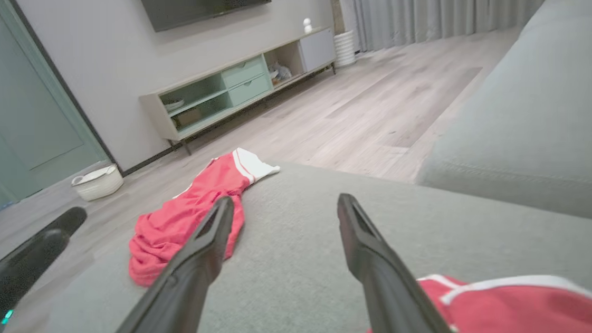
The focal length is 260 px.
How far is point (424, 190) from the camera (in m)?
0.348
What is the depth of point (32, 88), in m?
2.054
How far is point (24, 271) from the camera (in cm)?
11.0
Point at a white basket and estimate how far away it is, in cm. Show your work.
Location: (98, 182)
Edge pixels: (93, 171), (102, 197)
Apparent size = √((102 - 93)² + (197 - 171)²) = 28 px
Physical size ≈ 20.5 cm
Depth = focal length · physical size / apparent size = 260 · 20.5 / 28 = 190.4 cm
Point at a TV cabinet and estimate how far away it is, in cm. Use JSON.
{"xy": [239, 88], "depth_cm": 221.8}
